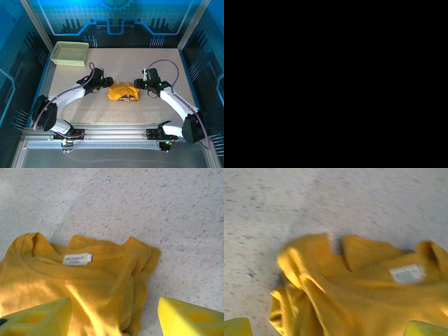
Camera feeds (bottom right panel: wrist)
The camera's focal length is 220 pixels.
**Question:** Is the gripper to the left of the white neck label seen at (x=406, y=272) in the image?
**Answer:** Yes.

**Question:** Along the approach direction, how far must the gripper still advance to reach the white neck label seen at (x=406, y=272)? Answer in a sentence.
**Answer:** It's 117 millimeters.

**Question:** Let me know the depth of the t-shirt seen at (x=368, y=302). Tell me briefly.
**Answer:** Estimated at 163 millimeters.

